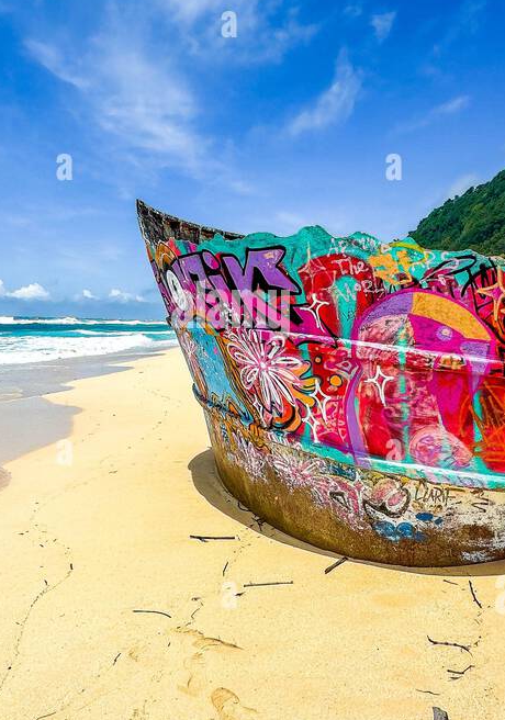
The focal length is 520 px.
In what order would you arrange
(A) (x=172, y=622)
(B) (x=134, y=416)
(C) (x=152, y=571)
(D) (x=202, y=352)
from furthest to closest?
(B) (x=134, y=416) > (D) (x=202, y=352) > (C) (x=152, y=571) > (A) (x=172, y=622)

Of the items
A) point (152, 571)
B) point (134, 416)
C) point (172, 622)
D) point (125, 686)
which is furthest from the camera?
point (134, 416)

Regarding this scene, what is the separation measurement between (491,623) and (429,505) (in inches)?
29.9

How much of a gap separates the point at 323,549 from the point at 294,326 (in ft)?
5.55

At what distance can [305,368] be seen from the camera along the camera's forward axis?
3788 mm

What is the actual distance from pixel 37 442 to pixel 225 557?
4973 millimetres

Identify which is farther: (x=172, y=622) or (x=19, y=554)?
(x=19, y=554)

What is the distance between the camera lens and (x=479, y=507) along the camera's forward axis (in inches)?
141

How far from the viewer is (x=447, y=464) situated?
3583mm

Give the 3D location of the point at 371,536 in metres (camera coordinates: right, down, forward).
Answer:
(0.82, 1.26, 3.73)

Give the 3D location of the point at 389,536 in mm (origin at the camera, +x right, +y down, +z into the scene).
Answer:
(933, 1237, 3684)

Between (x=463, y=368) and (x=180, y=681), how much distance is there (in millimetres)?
2578

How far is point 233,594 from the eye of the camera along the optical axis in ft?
11.2

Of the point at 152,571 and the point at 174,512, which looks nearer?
the point at 152,571

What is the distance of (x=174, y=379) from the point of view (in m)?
15.3

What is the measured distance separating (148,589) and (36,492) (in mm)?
2600

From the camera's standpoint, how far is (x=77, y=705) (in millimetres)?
2523

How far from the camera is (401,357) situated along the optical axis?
11.8ft

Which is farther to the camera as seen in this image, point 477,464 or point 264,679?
point 477,464

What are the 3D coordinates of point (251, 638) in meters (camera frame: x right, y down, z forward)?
(-0.02, 1.61, 3.00)

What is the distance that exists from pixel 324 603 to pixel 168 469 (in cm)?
335

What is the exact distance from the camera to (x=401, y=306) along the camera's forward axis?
11.7ft

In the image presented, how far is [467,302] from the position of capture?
3.60 metres
